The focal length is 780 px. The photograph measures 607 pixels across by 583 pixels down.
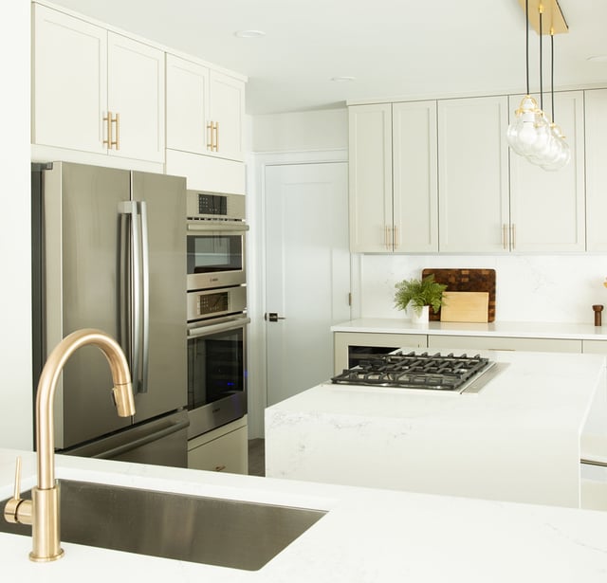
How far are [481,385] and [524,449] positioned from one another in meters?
0.58

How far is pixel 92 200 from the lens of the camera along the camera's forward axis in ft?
10.1

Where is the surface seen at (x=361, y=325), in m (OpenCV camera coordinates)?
(0.38, 0.22, 5.04)

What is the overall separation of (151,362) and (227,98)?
5.46 ft

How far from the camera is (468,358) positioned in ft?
10.6

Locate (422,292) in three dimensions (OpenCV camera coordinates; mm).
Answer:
(770, 6, 5047)

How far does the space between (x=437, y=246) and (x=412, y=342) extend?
0.66 m

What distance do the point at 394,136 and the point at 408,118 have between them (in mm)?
149

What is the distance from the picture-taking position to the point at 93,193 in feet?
10.1

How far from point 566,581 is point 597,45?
132 inches

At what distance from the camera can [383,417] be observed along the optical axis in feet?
7.19

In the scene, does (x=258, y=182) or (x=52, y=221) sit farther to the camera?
(x=258, y=182)

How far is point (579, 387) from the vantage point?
267 cm

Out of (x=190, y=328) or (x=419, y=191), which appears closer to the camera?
(x=190, y=328)

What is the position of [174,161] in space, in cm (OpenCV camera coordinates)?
(-65, -65, 390)

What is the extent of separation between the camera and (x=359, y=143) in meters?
5.15

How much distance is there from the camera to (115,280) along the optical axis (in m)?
3.21

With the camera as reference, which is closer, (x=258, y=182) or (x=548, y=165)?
(x=548, y=165)

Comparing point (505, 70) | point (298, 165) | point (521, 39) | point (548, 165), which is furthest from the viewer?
point (298, 165)

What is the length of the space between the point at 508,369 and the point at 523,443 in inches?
39.8

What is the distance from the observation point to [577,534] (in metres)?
1.26

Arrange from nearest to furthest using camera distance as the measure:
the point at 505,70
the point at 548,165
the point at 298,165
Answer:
the point at 548,165
the point at 505,70
the point at 298,165

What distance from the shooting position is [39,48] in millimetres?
3076
